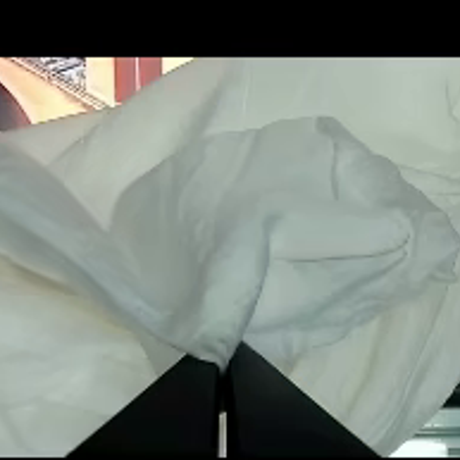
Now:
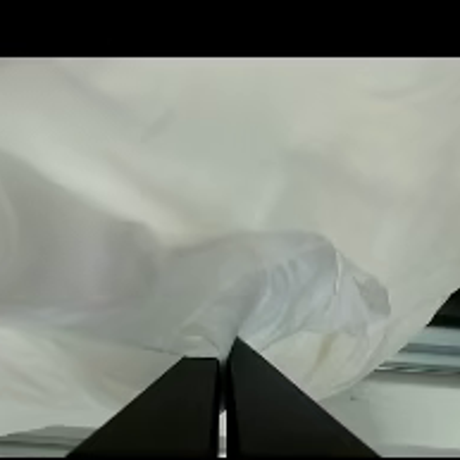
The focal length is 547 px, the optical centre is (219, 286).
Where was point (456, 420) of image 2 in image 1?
out of view
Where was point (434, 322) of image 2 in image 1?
[454, 402]
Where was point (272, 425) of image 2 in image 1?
on the gripper
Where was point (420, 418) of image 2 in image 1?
out of view
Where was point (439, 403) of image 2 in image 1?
out of view
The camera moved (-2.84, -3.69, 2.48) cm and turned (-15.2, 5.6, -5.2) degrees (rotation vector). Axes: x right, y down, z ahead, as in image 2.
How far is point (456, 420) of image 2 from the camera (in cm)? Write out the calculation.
In image 1: out of view, so can't triangulate
Depth ≈ 42.6 cm
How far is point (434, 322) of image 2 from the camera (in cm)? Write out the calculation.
In image 1: (454, 402)
Lens distortion: small
Without the rotation = (454, 402) rotated by (15.2, -5.6, 5.2) degrees = (384, 271)
Shift in y = 271 - 322 = -51 px
Pixels from centre = 271 - 286 = -15 px
Depth = (focal length · move down - pixels from centre · move ahead) / shift = (547 · (-3.69) - (-15) · 2.48) / (-51) = (-2018.43 - (-37.2)) / (-51) = -1981.23 / (-51) = 38.8 cm
